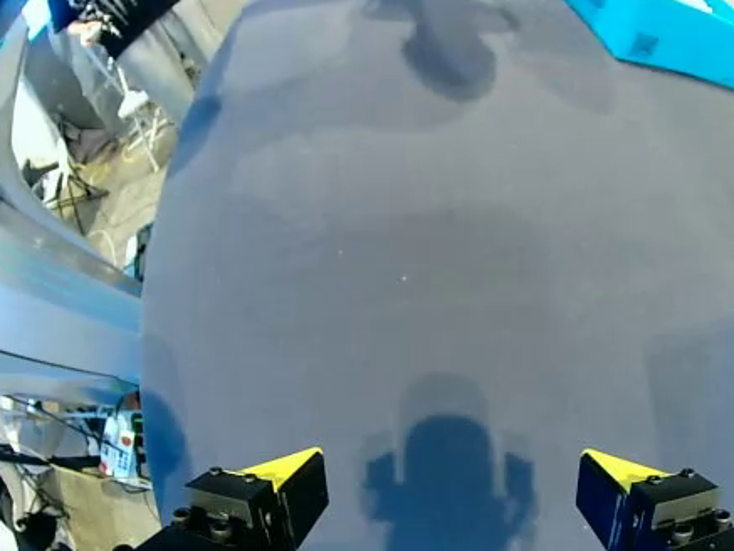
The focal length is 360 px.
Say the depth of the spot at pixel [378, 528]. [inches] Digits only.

8.9

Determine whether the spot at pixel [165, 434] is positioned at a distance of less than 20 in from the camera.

Yes.

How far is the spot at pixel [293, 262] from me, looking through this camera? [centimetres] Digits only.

32.3

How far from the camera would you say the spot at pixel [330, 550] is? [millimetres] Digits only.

227

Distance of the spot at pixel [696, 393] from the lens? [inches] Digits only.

7.7

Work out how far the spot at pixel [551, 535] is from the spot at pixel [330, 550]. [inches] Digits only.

7.2

